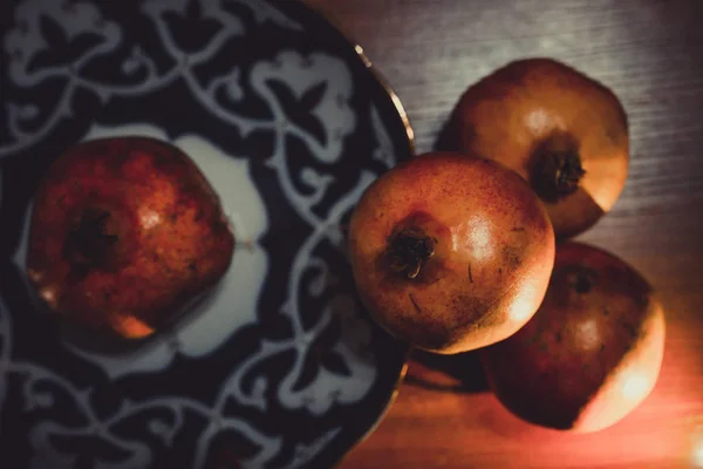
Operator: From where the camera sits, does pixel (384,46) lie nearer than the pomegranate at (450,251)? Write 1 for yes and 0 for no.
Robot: 0
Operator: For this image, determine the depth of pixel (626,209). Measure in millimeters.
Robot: Roughly 489 mm.
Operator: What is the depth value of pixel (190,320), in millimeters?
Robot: Roughly 480 mm.
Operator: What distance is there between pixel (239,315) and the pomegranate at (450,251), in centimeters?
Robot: Roughly 16.9 cm.
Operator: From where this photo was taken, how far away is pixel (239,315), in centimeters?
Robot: Roughly 48.1 cm.
